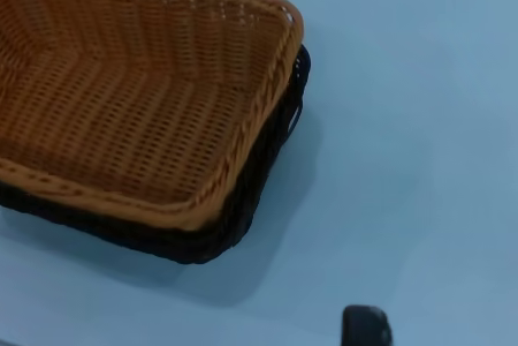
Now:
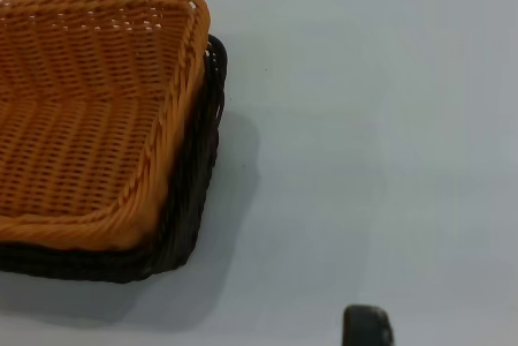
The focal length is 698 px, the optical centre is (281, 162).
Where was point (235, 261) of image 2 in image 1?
[282, 255]
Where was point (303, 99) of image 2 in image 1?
[372, 111]
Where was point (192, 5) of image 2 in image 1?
[289, 17]
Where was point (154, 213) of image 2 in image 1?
[222, 209]
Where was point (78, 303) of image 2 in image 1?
[134, 264]
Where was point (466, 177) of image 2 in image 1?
[514, 219]
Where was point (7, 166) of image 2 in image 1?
[91, 126]
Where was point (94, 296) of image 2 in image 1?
[150, 261]
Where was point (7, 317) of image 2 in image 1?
[69, 263]
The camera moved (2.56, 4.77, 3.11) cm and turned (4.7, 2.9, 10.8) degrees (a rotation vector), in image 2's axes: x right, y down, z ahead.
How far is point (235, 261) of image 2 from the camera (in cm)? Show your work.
In image 1: (282, 255)
Lens distortion: small
Corrected for the turn = (282, 255) rotated by (-4.7, -2.9, -10.8) degrees = (270, 315)
Parallax in y = 315 − 261 = 54 px
Pixels from centre = 315 − 162 = 153 px
Depth = (focal length × move down − pixels from centre × move ahead) / parallax = (698 × 4.77 − 153 × 3.11) / 54 = (3329.46 − 475.83) / 54 = 2853.63 / 54 = 52.8 cm
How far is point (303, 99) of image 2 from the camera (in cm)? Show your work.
In image 1: (372, 111)
Lens distortion: small
Corrected for the turn = (372, 111) rotated by (-4.7, -2.9, -10.8) degrees = (331, 155)
Parallax in y = 155 − 99 = 56 px
Pixels from centre = 155 − 162 = -7 px
Depth = (focal length × move down − pixels from centre × move ahead) / parallax = (698 × 4.77 − (-7) × 3.11) / 56 = (3329.46 − (-21.77)) / 56 = 3351.23 / 56 = 59.8 cm
